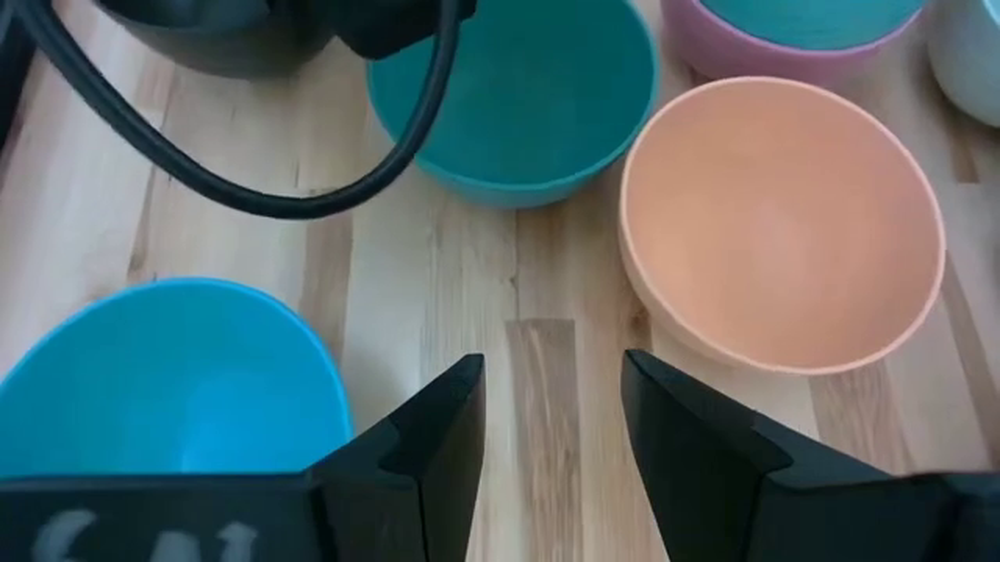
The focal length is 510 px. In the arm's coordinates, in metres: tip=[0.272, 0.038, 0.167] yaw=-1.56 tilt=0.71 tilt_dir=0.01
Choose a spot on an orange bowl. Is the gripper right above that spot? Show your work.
Orange bowl: pixel (783, 228)
Going straight down, the gripper lands at: (524, 436)
Error right in the image ≈ 0.156 m
Error up in the image ≈ 0.117 m
Image right, in the arm's axes = (cos(yaw), sin(yaw)) = (cos(-1.56), sin(-1.56)) = (0.011, -1.000)
Image up, in the arm's axes = (-sin(yaw), cos(yaw)) = (1.000, 0.011)
Move = error right × image right + error up × image up = 0.156 × (0.011, -1.000) + 0.117 × (1.000, 0.011) = (0.119, -0.155) m
New position = tip + move = (0.272, 0.038) + (0.119, -0.155) = (0.391, -0.117) m
Length of the move = √(0.119² + (-0.155)²) = 0.195 m
Lined up (within 0.02 m)? 0.195 ≥ 0.02, so no
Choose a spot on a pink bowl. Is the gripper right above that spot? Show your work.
Pink bowl: pixel (727, 53)
Going straight down, the gripper lands at: (524, 436)
Error right in the image ≈ 0.115 m
Error up in the image ≈ 0.202 m
Image right, in the arm's axes = (cos(yaw), sin(yaw)) = (cos(-1.56), sin(-1.56)) = (0.011, -1.000)
Image up, in the arm's axes = (-sin(yaw), cos(yaw)) = (1.000, 0.011)
Move = error right × image right + error up × image up = 0.115 × (0.011, -1.000) + 0.202 × (1.000, 0.011) = (0.203, -0.113) m
New position = tip + move = (0.272, 0.038) + (0.203, -0.113) = (0.475, -0.075) m
Length of the move = √(0.203² + (-0.113)²) = 0.232 m
Lined up (within 0.02 m)? 0.232 ≥ 0.02, so no
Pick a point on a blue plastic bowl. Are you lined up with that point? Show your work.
Blue plastic bowl: pixel (182, 381)
Going straight down, the gripper lands at: (524, 436)
Error right in the image ≈ -0.174 m
Error up in the image ≈ 0.024 m
Image right, in the arm's axes = (cos(yaw), sin(yaw)) = (cos(-1.56), sin(-1.56)) = (0.011, -1.000)
Image up, in the arm's axes = (-sin(yaw), cos(yaw)) = (1.000, 0.011)
Move = error right × image right + error up × image up = -0.174 × (0.011, -1.000) + 0.024 × (1.000, 0.011) = (0.022, 0.174) m
New position = tip + move = (0.272, 0.038) + (0.022, 0.174) = (0.294, 0.212) m
Length of the move = √(0.022² + 0.174²) = 0.175 m
Lined up (within 0.02 m)? 0.175 ≥ 0.02, so no
